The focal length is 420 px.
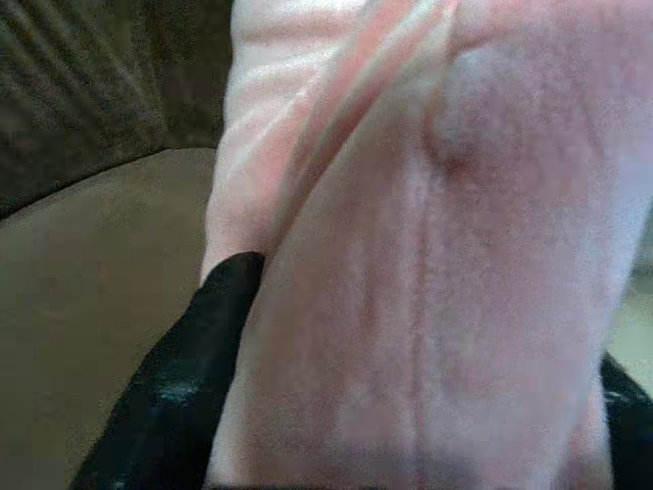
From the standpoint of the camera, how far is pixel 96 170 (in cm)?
55.6

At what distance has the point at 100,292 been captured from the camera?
0.480 metres

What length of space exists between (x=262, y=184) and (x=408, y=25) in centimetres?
5.0

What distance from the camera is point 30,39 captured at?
16.33 inches

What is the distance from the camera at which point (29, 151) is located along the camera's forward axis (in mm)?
482

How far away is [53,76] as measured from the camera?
444 millimetres

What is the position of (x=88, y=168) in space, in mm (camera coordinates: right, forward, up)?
(-317, 546, 100)

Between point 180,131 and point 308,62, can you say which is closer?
point 308,62

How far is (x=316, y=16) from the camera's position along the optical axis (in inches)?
4.43

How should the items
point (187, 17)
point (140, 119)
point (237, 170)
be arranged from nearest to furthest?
point (237, 170)
point (187, 17)
point (140, 119)

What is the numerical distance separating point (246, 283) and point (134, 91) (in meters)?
0.511

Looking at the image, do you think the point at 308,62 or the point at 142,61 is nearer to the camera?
the point at 308,62

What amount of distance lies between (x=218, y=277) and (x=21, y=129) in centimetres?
51.5

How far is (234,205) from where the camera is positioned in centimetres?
10.5

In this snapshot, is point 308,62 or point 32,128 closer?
point 308,62

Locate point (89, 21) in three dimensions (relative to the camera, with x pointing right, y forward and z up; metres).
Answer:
(-0.246, 0.426, 0.229)

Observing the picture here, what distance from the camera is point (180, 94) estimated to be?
0.512 m

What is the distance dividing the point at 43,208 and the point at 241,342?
0.593 metres

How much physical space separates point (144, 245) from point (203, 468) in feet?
1.628

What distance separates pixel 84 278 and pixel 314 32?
0.482 meters

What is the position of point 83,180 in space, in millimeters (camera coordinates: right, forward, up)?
(-329, 555, 86)

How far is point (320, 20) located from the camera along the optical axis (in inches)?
4.35

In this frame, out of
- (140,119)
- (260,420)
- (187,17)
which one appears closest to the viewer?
(260,420)
